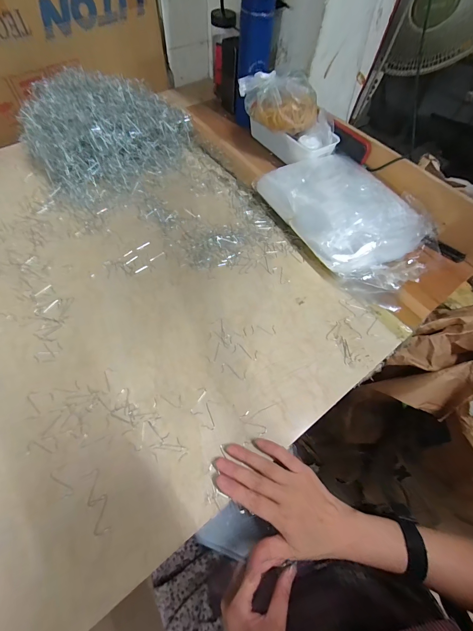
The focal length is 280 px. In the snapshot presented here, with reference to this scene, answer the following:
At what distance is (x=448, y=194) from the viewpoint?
470mm

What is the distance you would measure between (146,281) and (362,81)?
684mm

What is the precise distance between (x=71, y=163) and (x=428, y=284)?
65.0cm

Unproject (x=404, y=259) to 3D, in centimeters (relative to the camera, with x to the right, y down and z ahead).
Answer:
(28.6, -9.5, 48.5)

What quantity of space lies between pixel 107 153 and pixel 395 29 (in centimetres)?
64.2

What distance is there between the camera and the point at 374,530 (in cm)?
31.4

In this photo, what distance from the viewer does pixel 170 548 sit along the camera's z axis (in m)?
0.29

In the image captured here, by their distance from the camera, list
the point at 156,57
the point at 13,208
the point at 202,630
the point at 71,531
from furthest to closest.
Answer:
1. the point at 156,57
2. the point at 13,208
3. the point at 202,630
4. the point at 71,531

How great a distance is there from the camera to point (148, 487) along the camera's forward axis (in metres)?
0.32

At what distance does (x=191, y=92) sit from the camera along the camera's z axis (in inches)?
29.45

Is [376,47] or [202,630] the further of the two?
[376,47]

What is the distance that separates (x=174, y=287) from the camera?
449 mm

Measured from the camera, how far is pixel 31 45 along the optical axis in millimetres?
515

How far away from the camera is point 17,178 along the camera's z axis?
547 mm

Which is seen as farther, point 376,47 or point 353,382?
point 376,47

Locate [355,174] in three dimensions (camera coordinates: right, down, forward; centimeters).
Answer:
(21.9, -25.8, 52.1)

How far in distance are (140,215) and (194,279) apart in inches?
6.74

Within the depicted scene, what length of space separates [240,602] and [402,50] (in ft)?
4.27

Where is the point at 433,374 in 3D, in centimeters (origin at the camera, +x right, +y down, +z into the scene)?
(33.4, 9.9, 48.2)

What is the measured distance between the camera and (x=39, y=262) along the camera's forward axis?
452 mm

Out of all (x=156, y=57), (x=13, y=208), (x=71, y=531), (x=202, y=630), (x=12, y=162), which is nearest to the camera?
(x=71, y=531)

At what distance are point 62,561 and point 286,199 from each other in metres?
0.57

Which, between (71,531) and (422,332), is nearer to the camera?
(71,531)
